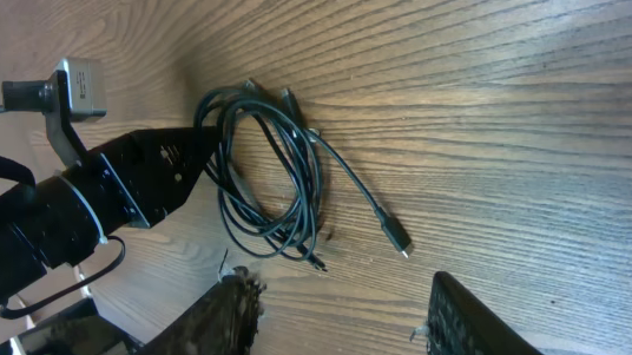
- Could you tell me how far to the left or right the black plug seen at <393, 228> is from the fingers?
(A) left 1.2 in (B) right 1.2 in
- B
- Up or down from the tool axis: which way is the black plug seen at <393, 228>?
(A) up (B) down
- B
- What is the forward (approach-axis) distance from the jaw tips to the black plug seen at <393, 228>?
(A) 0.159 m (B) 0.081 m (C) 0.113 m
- A
